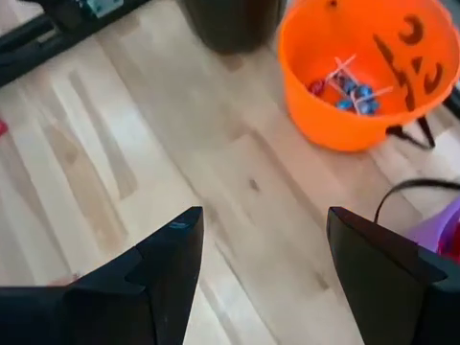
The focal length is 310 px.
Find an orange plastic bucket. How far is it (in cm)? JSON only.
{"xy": [400, 34], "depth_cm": 36.9}
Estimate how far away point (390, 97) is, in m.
0.415
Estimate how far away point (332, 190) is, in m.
0.402
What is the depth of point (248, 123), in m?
0.441
